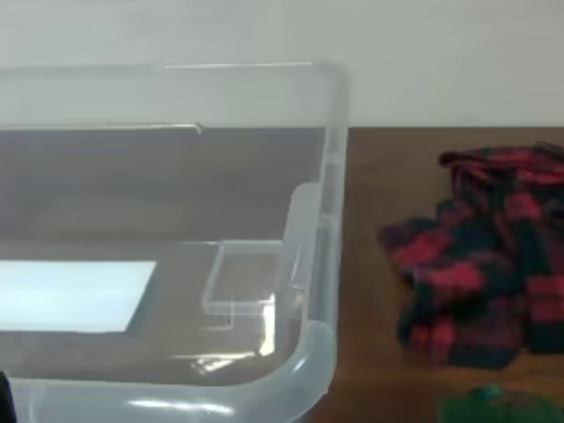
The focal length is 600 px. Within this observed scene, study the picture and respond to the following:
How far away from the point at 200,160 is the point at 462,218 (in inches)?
7.22

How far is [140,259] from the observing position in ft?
1.381

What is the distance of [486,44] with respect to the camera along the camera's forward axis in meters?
0.556

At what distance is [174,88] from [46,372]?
0.591 ft

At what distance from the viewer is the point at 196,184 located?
15.77 inches

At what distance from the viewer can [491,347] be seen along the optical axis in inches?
12.64

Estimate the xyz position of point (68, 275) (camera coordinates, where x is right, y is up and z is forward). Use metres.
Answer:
(-0.145, -0.044, 0.410)

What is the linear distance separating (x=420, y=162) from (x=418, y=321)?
0.227 metres

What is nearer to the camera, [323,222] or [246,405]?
[246,405]

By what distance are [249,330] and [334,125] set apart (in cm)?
14.0

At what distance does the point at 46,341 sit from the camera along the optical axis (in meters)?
0.356

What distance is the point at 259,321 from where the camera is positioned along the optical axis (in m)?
0.359

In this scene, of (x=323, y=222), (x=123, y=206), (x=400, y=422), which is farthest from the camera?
(x=123, y=206)

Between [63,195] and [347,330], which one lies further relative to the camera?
[63,195]

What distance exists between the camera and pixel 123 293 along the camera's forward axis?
15.15 inches

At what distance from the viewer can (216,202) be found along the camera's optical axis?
1.335 ft

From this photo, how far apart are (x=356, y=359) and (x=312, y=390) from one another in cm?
19.6

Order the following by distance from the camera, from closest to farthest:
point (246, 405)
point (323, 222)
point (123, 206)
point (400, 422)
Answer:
point (246, 405) → point (323, 222) → point (400, 422) → point (123, 206)

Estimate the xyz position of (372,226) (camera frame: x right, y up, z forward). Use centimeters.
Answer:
(6.9, -1.1, 44.8)

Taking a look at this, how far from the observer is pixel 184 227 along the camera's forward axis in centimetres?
42.2

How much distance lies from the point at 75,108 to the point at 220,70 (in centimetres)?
10.2

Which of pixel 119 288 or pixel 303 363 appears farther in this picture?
pixel 119 288

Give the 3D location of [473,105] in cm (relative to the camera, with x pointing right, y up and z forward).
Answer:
(19.2, 10.7, 58.8)
